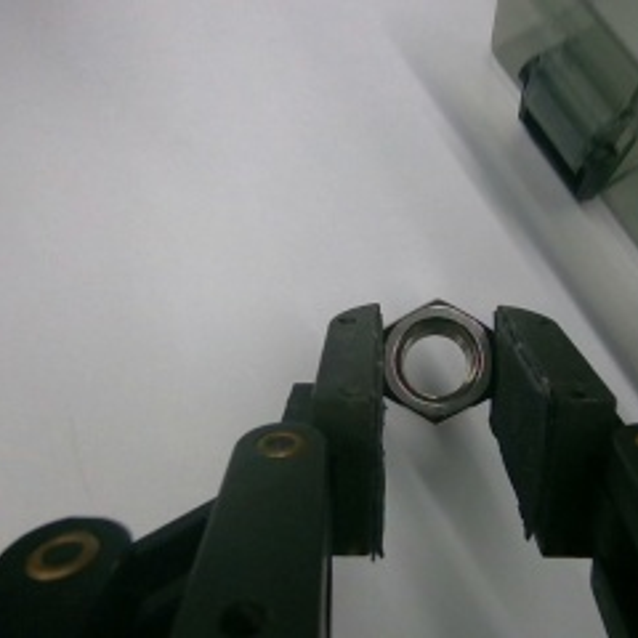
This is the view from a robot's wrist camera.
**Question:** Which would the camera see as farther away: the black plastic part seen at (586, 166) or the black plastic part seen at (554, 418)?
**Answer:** The black plastic part seen at (586, 166).

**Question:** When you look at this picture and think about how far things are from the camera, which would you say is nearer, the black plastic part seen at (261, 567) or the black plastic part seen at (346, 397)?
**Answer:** The black plastic part seen at (261, 567).

